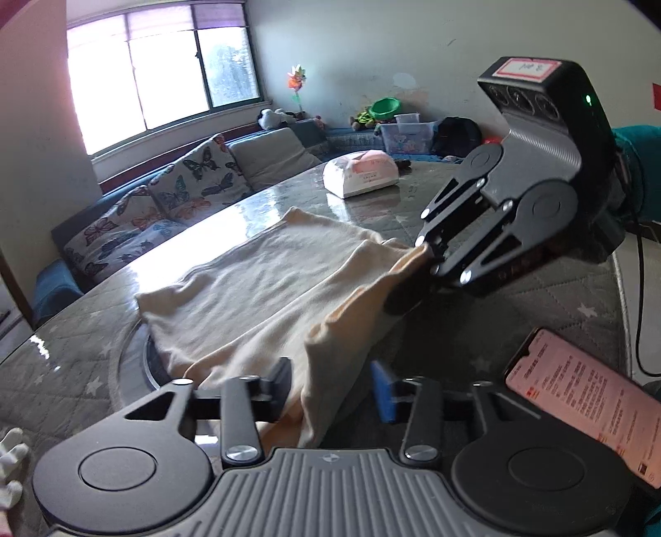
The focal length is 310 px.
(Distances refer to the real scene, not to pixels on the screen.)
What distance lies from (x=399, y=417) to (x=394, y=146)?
234.9 cm

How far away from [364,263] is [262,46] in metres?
3.477

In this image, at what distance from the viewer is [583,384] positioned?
0.148 m

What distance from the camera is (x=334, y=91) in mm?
2388

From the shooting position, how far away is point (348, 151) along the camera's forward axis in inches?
95.43

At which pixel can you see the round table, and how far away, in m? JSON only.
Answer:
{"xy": [570, 297], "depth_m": 0.232}

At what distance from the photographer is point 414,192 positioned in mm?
509

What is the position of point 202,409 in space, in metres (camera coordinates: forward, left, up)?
(0.090, 0.043, -0.040)

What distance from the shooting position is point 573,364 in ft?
0.536

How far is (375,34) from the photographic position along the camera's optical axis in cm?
183.9

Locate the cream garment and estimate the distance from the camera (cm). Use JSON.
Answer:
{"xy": [264, 297], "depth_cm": 31.8}

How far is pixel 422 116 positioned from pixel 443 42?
0.667 metres

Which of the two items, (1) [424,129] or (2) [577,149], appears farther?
(1) [424,129]

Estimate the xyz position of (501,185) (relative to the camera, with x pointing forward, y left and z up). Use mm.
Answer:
(171, -111, 69)

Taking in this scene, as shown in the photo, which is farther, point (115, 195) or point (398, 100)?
point (398, 100)

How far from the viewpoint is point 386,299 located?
0.635 feet

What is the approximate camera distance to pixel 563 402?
0.472 ft

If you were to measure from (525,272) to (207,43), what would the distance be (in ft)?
11.543

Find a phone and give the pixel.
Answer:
[586, 403]

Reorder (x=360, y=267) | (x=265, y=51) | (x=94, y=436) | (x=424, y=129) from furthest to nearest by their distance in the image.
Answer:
(x=265, y=51), (x=424, y=129), (x=360, y=267), (x=94, y=436)
